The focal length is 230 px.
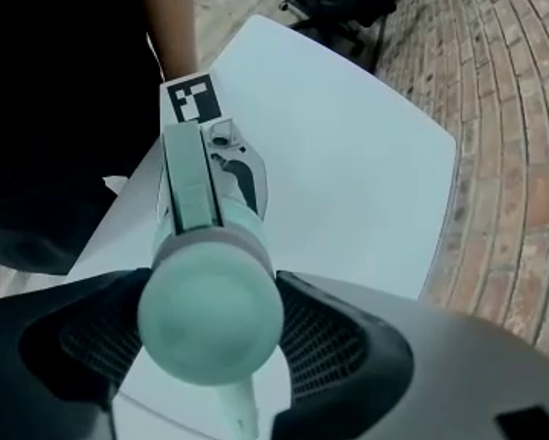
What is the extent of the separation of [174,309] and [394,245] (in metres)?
0.474

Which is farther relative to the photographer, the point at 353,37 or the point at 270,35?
the point at 353,37

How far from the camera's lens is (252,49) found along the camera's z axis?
1.318ft

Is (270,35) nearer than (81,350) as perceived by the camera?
No

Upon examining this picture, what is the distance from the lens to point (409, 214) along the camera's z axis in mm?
474

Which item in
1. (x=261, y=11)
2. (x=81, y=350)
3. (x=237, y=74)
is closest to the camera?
(x=81, y=350)

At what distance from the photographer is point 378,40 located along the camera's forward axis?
1.331 m

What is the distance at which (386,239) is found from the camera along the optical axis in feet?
1.499

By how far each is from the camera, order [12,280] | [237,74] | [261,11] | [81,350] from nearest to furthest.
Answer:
[81,350] → [237,74] → [12,280] → [261,11]

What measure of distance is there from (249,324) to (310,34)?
1677mm

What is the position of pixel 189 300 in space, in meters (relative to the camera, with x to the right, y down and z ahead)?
(-0.024, 0.025, 0.068)

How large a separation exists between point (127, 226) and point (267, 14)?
164.6 cm

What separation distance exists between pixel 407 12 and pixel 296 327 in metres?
1.753

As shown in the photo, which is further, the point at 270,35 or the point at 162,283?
the point at 270,35

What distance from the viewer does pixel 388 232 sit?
458 millimetres

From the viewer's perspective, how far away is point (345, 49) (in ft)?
4.141

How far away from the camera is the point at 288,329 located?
0.318 ft

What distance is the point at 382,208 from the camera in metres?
0.457

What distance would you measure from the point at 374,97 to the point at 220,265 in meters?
0.547

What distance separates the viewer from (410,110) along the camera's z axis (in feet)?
1.631

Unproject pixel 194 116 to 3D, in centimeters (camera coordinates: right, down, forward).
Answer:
(-8.6, -11.2, 22.6)

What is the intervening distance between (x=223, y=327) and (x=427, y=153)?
1.942 feet

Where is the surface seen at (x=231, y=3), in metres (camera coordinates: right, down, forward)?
(-0.216, -1.447, 1.124)
